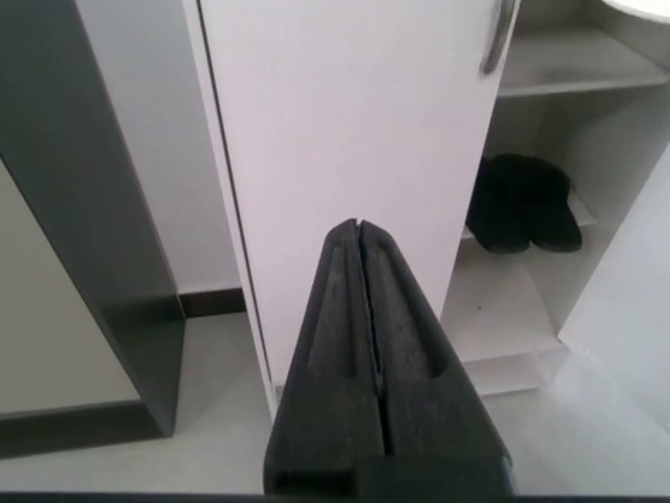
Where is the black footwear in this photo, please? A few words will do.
On a shelf, at the right
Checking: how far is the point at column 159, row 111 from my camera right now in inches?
28.0 inches.
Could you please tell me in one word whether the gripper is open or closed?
Closed
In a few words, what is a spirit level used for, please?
Checking if surfaces are level
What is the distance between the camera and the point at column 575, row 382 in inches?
36.9 inches.
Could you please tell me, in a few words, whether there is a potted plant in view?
No, there isn't one
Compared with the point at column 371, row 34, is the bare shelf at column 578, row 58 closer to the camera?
No.
